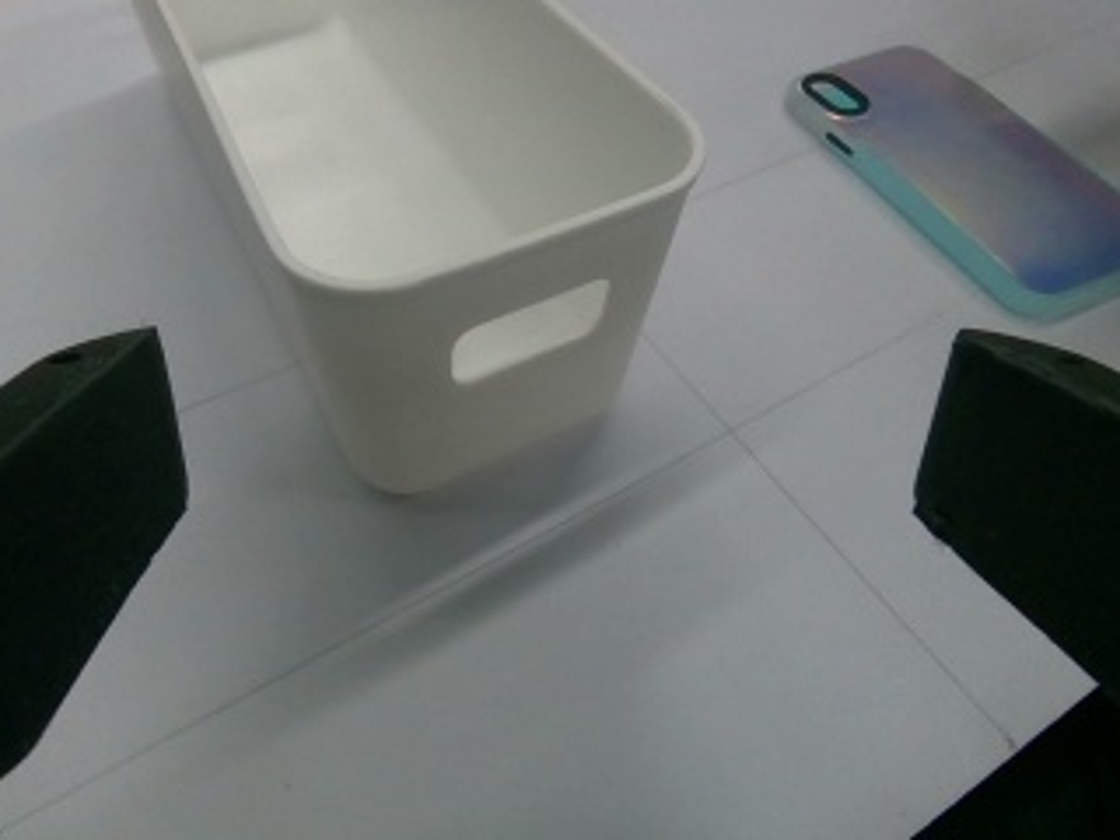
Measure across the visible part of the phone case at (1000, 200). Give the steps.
Physical size ≈ 14.5 cm
Edges: (834, 67), (1118, 295)
Apparent size = √((1118 - 834)² + (295 - 67)²) = 364 px
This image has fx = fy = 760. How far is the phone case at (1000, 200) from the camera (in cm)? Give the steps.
Distance = focal length × physical size / apparent size = 760 × 14.5 / 364 = 30.3 cm
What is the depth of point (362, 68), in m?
0.342
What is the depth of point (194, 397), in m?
0.243
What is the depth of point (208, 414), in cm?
24.0
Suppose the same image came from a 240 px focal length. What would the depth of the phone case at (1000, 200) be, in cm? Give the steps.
Distance = focal length × physical size / apparent size = 240 × 14.5 / 364 = 9.6 cm
